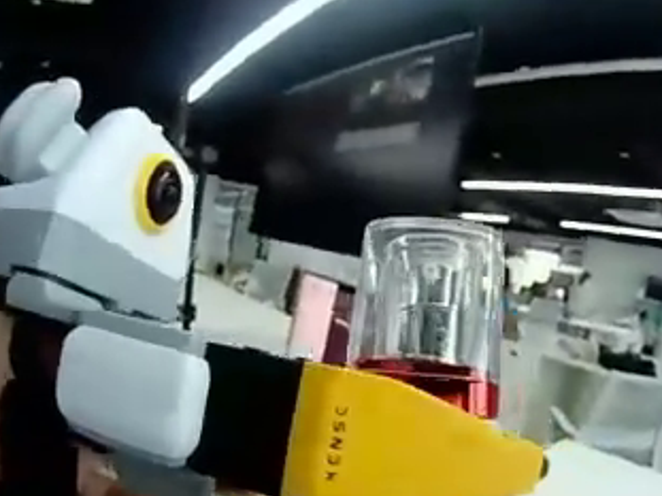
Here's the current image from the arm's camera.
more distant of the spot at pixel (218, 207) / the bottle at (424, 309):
spot at pixel (218, 207)
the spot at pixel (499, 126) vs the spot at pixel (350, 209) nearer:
spot at pixel (350, 209)
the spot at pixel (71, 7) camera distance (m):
2.90
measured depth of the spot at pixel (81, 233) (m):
0.12
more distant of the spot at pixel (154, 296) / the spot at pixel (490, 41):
spot at pixel (490, 41)
